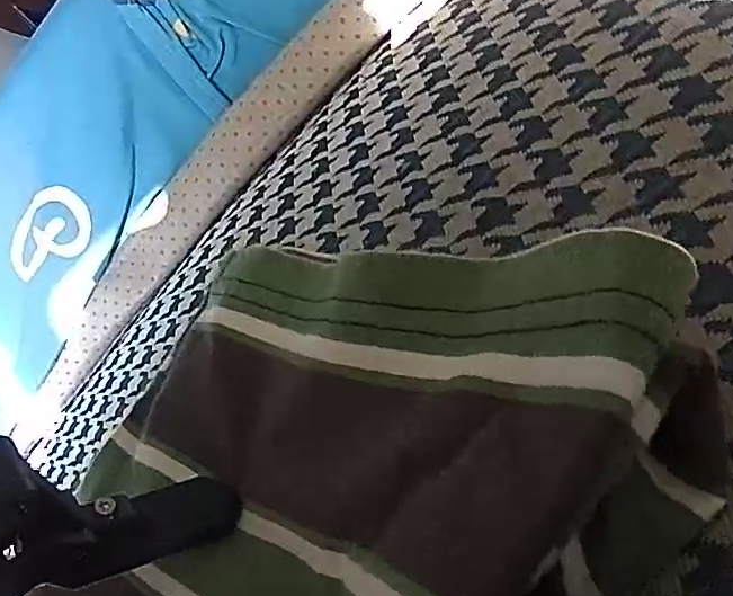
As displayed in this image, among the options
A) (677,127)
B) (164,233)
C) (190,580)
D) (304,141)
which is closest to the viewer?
(190,580)

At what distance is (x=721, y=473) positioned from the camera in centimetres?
14.5

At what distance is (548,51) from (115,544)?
0.23 metres

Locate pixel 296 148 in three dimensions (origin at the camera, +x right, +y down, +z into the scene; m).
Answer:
(-0.038, -0.083, 0.459)

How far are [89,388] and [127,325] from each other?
50mm

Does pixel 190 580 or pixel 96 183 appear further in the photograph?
pixel 96 183

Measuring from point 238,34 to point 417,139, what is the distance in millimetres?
202

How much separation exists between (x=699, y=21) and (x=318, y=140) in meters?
0.24

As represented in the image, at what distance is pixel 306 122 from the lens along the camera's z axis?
48.7 centimetres

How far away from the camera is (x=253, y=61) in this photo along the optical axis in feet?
1.64

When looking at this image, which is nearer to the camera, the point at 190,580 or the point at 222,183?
the point at 190,580

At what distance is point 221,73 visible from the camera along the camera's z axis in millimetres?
505

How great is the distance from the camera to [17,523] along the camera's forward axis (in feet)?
0.56

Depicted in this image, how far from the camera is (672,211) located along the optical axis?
208 millimetres

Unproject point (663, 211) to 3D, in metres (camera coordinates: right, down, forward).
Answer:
(0.077, -0.024, 0.210)

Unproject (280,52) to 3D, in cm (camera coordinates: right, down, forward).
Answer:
(-5.2, -14.9, 49.2)

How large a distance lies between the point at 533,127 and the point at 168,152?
0.31 m

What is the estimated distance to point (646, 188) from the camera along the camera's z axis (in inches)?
8.68

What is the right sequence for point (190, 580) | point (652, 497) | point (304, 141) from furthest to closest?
point (304, 141)
point (190, 580)
point (652, 497)

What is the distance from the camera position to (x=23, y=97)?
537 millimetres

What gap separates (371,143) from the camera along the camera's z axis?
37.6 centimetres

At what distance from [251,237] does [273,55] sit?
13.2 cm
